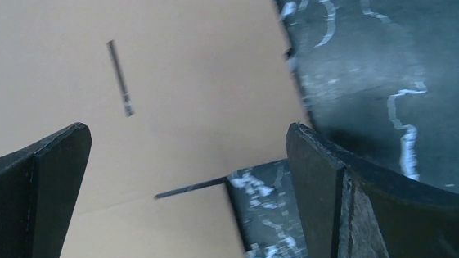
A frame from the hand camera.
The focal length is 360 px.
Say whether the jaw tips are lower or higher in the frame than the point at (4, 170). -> In the frame, the jaw tips appear higher than the point at (4, 170).
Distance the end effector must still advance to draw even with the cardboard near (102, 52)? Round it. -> Estimated 12 centimetres.
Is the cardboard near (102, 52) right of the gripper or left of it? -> Left, that's it.
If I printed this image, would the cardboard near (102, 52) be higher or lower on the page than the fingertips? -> The cardboard near (102, 52) is higher in the image.
